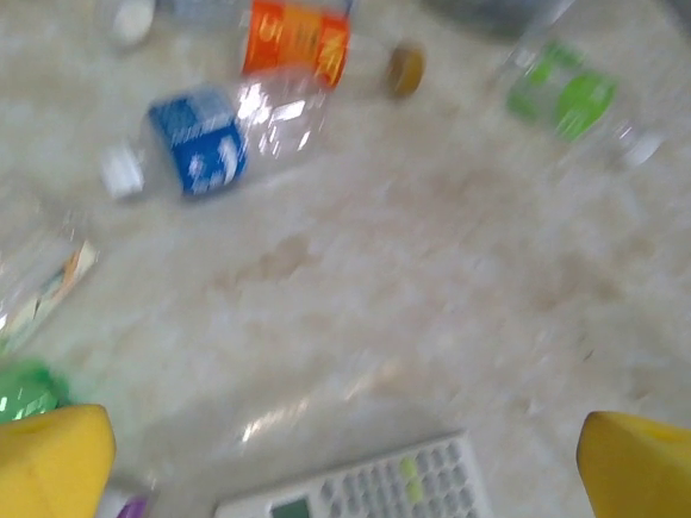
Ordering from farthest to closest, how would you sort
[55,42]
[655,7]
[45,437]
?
[655,7] → [55,42] → [45,437]

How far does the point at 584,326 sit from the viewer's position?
38.9 cm

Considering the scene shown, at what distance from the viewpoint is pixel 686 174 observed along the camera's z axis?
1.613ft

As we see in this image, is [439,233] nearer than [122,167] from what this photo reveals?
No

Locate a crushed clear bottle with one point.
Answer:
(29, 269)

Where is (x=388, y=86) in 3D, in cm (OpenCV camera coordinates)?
(3.8, -15.2, 41.3)

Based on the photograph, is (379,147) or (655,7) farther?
(655,7)

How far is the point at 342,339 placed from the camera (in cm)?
33.2

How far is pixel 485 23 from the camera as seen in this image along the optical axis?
474 mm

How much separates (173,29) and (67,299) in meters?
0.240

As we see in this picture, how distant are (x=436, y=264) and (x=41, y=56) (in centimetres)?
34.3

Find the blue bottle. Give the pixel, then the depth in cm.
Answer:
[207, 150], 29.7 cm

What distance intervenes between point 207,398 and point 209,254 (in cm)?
9.8

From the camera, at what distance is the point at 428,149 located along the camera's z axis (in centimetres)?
41.3

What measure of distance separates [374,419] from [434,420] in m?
0.044

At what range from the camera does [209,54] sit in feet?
1.279

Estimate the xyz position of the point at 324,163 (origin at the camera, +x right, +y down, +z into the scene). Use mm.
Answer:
(-17, -77, 381)

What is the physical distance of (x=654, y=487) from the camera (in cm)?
7.3

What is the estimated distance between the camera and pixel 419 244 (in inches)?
14.82
